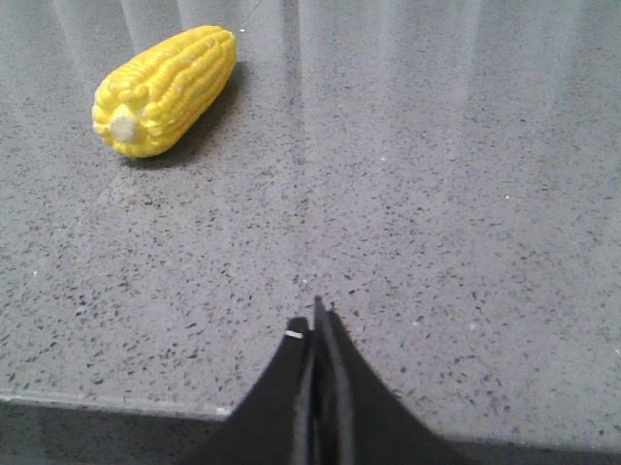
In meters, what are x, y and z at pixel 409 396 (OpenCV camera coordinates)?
(0.032, 0.055, 0.151)

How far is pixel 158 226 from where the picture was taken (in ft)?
0.751

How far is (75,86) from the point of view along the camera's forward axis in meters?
0.384

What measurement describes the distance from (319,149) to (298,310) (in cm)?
12.9

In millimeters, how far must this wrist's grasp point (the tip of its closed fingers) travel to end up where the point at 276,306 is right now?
69

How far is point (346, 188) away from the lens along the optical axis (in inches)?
9.83

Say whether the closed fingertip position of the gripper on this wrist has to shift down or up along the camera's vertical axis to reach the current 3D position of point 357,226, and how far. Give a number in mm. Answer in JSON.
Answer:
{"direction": "up", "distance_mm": 30}

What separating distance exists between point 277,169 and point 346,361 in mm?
190

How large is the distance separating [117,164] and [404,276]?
0.594 feet

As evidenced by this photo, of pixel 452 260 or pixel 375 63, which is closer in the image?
pixel 452 260

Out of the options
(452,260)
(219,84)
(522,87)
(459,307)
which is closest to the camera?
(459,307)

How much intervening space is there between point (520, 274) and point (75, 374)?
6.68 inches

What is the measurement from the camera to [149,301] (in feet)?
0.619

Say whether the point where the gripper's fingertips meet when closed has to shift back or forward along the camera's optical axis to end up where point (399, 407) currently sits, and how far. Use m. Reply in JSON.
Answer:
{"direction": "back", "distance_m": 0.042}

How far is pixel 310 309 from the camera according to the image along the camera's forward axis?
182mm

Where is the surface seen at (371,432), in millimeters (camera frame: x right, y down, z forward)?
(9, 30, 68)

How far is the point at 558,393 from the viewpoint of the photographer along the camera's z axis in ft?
0.494

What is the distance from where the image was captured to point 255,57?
0.432 m

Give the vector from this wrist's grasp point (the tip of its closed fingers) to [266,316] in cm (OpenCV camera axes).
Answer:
(-1.9, 0.4, 6.4)

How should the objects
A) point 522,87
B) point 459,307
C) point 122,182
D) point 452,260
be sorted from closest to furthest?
point 459,307 < point 452,260 < point 122,182 < point 522,87

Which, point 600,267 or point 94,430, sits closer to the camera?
point 94,430

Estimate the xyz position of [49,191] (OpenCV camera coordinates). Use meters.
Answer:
(-0.138, -0.016, 0.258)

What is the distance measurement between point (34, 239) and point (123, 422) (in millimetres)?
114

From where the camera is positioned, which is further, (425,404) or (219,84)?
(219,84)

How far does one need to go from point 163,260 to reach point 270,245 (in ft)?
0.153

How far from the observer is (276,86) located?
14.64 inches

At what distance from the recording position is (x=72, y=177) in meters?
0.269
